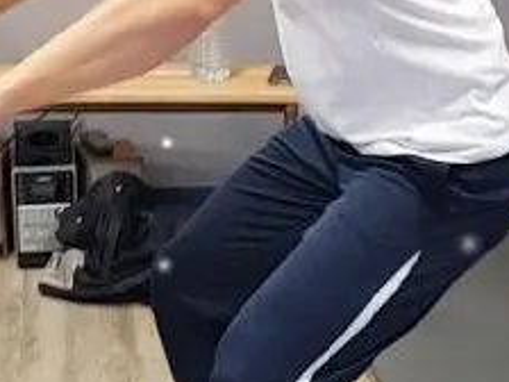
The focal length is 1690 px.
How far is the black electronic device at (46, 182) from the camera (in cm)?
377.0
